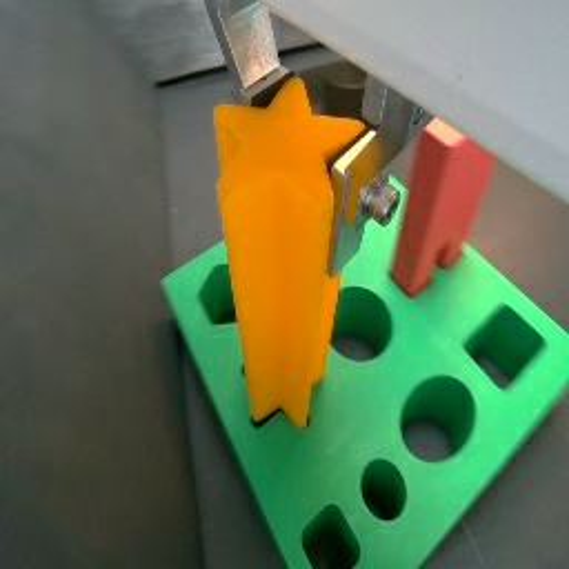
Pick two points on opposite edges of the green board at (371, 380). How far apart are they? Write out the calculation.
Physical size ~ 23.6 cm
Edge pixels: (233, 444), (534, 306)
Size in the image = sqrt((534 - 233)**2 + (444 - 306)**2) = 331 px
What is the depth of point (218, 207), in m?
0.41
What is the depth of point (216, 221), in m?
0.40
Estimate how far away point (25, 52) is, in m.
0.35
